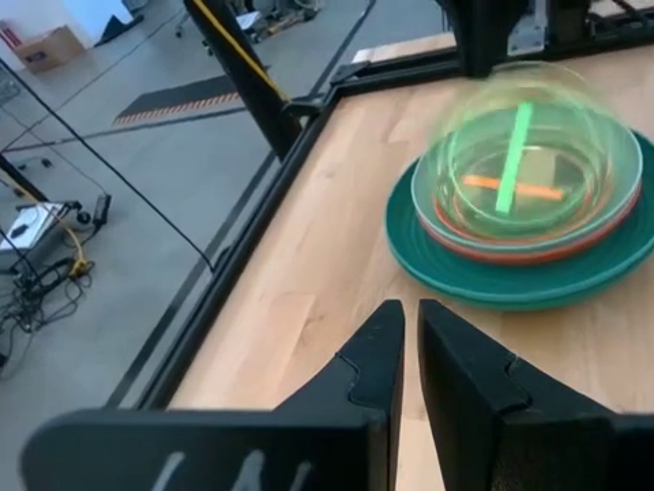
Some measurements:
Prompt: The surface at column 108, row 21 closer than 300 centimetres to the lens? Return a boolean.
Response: False

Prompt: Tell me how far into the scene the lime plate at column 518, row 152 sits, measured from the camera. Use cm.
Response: 42.6 centimetres

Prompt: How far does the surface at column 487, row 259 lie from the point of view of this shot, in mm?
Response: 357 millimetres

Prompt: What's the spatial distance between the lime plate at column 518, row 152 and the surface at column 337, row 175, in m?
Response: 0.260 metres

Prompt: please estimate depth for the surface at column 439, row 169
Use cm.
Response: 44.3 centimetres

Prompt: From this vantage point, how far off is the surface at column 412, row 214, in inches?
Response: 17.5 inches

